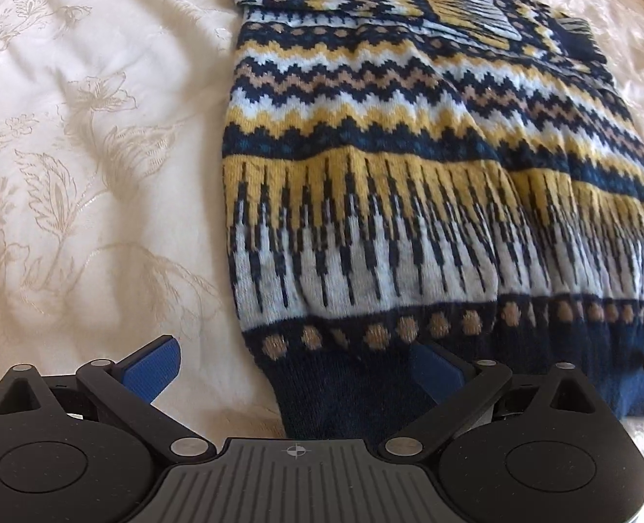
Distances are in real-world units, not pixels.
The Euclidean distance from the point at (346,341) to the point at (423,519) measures 0.116 metres.
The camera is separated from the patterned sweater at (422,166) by 0.199 metres.
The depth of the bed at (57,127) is 0.193 metres.
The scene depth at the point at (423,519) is 0.044 metres.
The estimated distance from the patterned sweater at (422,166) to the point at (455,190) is 0.024 metres.
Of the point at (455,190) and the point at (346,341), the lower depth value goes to the point at (346,341).
